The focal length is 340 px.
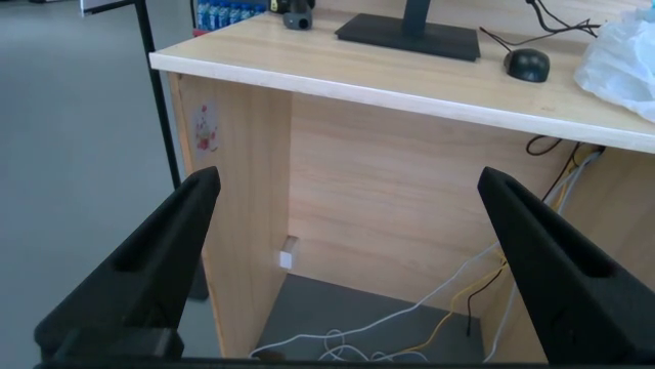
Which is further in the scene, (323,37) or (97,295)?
(323,37)

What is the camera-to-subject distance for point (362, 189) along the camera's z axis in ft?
3.043

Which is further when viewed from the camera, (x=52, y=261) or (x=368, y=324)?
(x=52, y=261)

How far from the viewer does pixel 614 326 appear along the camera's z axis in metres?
0.068

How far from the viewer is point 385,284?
3.753ft

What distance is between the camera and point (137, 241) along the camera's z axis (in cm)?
8.9

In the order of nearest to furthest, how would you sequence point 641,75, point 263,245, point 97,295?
point 97,295, point 641,75, point 263,245

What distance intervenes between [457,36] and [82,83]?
8.151ft

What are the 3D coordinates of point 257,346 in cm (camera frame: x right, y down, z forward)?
(-21.3, 49.1, 103.9)

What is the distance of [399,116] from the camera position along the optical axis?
790mm

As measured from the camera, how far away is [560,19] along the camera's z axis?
638mm

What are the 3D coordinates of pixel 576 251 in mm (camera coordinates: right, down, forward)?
(69, 17, 90)

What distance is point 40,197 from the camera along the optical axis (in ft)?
4.941

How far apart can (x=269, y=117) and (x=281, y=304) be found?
67.8 cm

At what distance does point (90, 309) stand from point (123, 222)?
62.33 inches

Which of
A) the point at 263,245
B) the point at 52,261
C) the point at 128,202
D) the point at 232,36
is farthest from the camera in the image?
the point at 128,202

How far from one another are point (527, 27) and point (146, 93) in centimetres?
216.6

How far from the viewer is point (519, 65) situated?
0.433 m

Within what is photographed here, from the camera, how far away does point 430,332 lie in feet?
3.514

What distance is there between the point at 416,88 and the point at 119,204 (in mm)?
1530

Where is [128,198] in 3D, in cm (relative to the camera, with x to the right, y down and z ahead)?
(-90.5, 3.4, 151.4)

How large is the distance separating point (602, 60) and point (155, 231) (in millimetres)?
513

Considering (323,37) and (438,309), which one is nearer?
(323,37)
